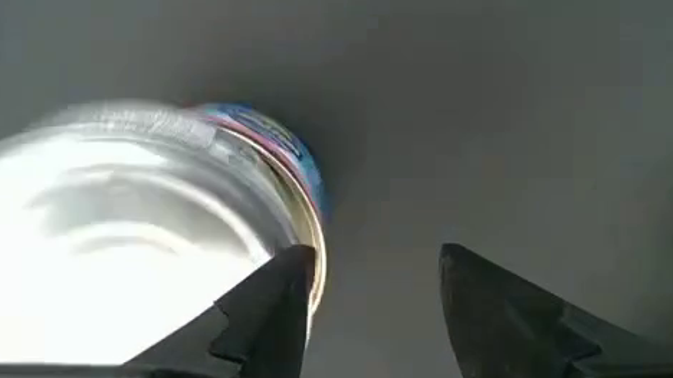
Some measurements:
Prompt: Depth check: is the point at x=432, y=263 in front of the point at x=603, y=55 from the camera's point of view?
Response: no

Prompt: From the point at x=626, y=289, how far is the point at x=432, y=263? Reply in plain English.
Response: Close to 8 centimeters.

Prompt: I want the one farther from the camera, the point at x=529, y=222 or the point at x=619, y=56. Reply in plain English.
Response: That's the point at x=529, y=222.

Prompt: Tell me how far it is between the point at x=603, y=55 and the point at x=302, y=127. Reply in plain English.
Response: It's about 10 centimeters.

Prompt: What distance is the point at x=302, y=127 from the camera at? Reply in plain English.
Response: About 17 centimeters.

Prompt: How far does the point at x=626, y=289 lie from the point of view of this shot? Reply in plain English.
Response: Around 18 centimeters.

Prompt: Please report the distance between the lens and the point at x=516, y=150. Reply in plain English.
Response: Its depth is about 17 centimeters.

